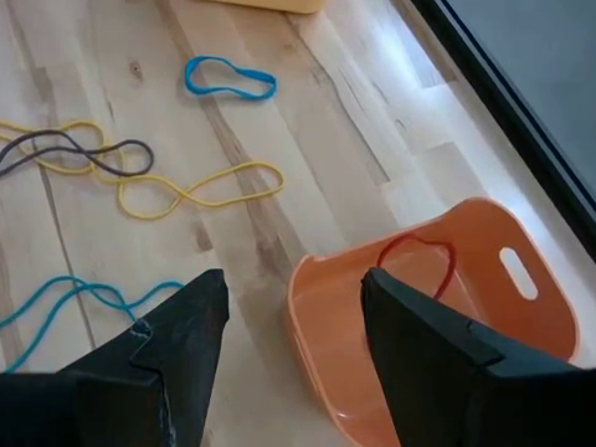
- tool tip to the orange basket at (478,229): 19.5 cm.
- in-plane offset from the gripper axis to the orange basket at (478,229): Right: 12.7 cm, down: 4.0 cm.
